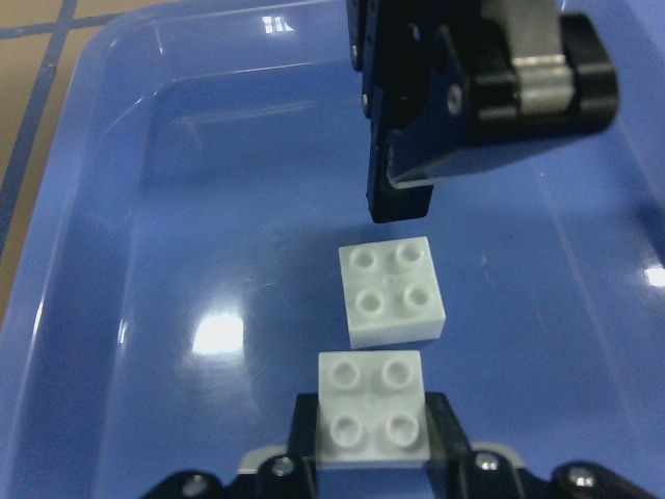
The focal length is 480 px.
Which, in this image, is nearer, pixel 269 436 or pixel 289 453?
pixel 289 453

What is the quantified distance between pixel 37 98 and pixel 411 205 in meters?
0.21

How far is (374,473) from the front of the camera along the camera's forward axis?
15.2cm

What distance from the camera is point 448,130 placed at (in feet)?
0.29

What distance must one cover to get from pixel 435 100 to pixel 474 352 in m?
0.10

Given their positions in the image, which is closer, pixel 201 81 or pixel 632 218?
pixel 632 218

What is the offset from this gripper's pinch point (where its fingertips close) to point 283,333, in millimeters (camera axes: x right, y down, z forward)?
(-31, -27, 18)

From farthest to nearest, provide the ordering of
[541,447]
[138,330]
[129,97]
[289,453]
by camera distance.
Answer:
[129,97], [138,330], [541,447], [289,453]

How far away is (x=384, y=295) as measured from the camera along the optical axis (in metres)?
0.16

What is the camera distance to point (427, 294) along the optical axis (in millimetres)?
158

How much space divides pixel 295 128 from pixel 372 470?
0.15 m

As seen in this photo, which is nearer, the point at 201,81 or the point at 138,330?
the point at 138,330

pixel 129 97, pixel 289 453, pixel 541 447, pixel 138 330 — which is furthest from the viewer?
pixel 129 97

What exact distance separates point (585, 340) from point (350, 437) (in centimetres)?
9.1

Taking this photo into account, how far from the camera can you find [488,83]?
3.07 inches

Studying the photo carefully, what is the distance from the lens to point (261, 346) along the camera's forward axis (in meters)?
0.18

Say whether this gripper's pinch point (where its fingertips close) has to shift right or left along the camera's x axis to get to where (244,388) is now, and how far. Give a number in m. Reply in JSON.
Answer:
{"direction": "left", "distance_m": 0.043}

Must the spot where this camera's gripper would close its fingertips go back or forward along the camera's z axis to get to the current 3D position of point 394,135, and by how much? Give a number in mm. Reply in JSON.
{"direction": "back", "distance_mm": 28}

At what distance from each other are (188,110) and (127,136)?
0.03 meters

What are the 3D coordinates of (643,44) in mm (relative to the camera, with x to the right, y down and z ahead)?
(132, -88, 205)

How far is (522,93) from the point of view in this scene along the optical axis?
0.08m

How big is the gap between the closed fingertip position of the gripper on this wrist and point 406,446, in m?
0.02

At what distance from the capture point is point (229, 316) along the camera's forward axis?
0.18 metres

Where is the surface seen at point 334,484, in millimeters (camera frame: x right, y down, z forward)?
(0, 74, 152)

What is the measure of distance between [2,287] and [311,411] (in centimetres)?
14.6

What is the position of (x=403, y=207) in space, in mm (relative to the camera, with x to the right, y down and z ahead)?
(25, -16, 178)

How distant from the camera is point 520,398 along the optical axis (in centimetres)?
16.0
